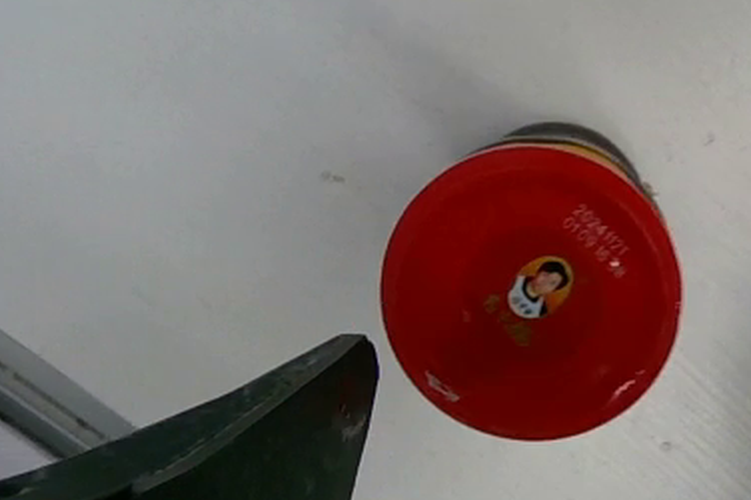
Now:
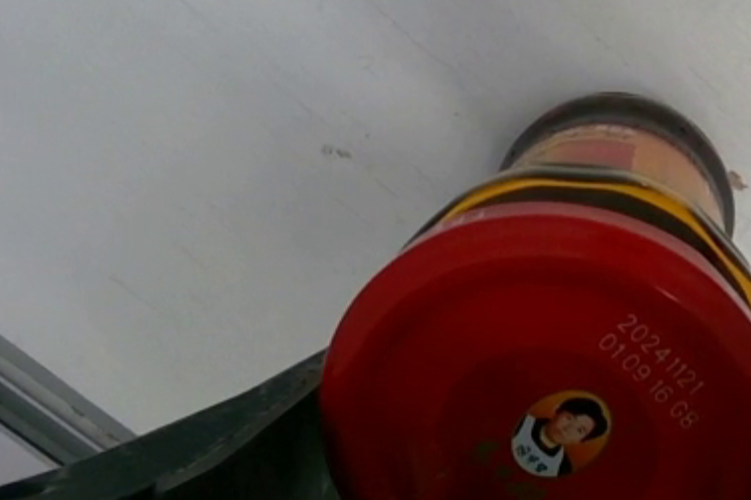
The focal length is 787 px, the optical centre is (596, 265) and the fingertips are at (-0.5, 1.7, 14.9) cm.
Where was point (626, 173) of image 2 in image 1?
[572, 140]
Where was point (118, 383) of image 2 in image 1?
[128, 376]
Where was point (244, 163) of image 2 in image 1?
[255, 189]
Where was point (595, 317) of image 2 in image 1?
[559, 207]
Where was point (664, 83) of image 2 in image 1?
[591, 116]
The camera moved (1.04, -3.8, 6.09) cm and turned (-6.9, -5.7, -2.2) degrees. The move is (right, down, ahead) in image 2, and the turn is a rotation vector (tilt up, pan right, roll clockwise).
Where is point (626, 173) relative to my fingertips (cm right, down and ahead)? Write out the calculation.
In image 1: (572, 140)
Lens distortion: small
Corrected for the turn = (572, 140) rotated by (6.9, 5.7, 2.2) degrees = (658, 41)
Disparity in y = 41 - 173 = -132 px
Pixels from centre = 41 - 265 = -224 px
Depth = (focal length × move down - pixels from centre × move ahead) / disparity = (787 × (-3.8) - (-224) × 6.09) / (-132) = (-2990.6 - (-1364.16)) / (-132) = -1626.44 / (-132) = 12.3 cm
Right of the camera = (x - centre x) × depth / focal length = (626 - 596) × 12.3 / 787 = 0.5 cm
Down from the camera = (y - centre y) × depth / focal length = (173 - 265) × 12.3 / 787 = -1.4 cm
Offset = (right, down, depth) - fingertips = (0.5, -1.4, 12.3) - (-0.5, 1.7, 14.9) = (1.0, -3.1, -2.6) cm
Between the fingers? no
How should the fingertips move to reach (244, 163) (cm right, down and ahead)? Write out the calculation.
In image 1: (255, 189)
Lens distortion: small
Corrected for the turn = (255, 189) rotated by (6.9, 5.7, 2.2) degrees = (344, 85)
Disparity in x = 344 - 244 = 100 px
Pixels from centre = 344 - 596 = -252 px
Depth = (focal length × move right - pixels from centre × move ahead) / disparity = (787 × 1.04 - (-252) × 6.09) / 100 = (818.48 - (-1534.68)) / 100 = 2353.16 / 100 = 23.5 cm
Right of the camera = (x - centre x) × depth / focal length = (244 - 596) × 23.5 / 787 = -10.5 cm
Down from the camera = (y - centre y) × depth / focal length = (163 - 265) × 23.5 / 787 = -3.0 cm
Offset = (right, down, depth) - fingertips = (-10.5, -3.0, 23.5) - (-0.5, 1.7, 14.9) = (-10.0, -4.7, 8.6) cm
Between the fingers? no
